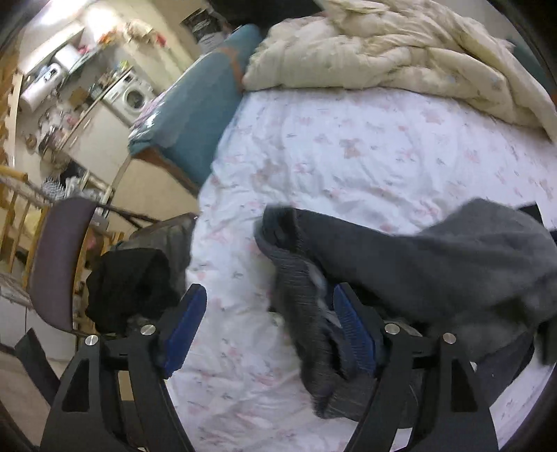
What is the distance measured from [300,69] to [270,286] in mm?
580

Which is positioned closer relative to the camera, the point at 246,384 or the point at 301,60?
the point at 246,384

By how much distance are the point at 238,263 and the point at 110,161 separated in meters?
2.260

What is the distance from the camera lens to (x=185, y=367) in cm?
34.3

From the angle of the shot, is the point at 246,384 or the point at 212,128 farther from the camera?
the point at 212,128

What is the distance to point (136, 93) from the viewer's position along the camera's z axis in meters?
1.762

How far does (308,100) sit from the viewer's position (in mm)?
514

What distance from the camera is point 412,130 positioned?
1.208ft

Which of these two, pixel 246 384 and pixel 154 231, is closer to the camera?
pixel 246 384

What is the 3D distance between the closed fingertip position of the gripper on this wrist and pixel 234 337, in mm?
274

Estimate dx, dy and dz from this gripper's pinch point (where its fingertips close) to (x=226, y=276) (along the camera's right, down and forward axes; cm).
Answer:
(-8.4, 4.9, 26.3)

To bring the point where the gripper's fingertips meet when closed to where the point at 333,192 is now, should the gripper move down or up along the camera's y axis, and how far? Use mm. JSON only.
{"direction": "up", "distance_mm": 109}

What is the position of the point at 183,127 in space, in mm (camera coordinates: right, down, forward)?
(-193, -232, 410)

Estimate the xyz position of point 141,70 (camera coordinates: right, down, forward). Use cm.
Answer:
(-152.4, -189.3, 163.2)

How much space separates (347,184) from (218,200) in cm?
27.4

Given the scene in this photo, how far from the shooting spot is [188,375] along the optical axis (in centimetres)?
33.6

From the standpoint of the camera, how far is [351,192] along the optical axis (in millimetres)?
377

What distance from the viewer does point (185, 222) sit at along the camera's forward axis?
485 millimetres

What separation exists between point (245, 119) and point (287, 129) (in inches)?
5.82

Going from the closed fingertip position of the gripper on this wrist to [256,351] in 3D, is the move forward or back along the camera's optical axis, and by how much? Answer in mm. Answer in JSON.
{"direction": "forward", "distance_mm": 197}

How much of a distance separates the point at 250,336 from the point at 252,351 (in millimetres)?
28

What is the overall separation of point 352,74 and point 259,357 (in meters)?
0.688

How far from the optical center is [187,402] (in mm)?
308

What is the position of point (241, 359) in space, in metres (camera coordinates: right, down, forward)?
(-0.052, 0.226, 0.327)

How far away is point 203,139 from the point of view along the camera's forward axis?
0.474 m
